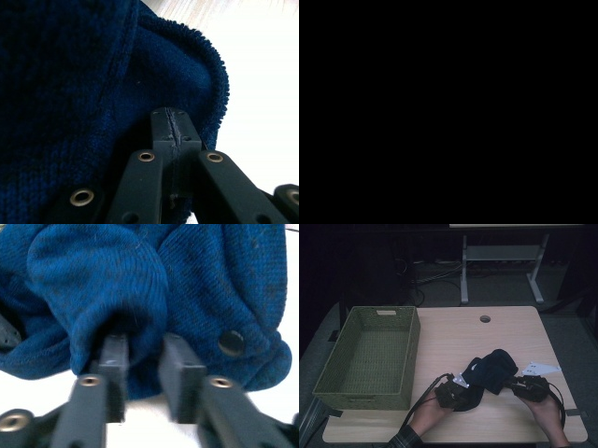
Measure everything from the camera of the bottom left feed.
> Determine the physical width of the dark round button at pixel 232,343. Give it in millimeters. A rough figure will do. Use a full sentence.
In reality, the dark round button at pixel 232,343 is 13 millimetres wide.
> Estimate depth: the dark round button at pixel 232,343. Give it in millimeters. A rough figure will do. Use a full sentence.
Seen from the camera, the dark round button at pixel 232,343 lies at a depth of 101 millimetres.
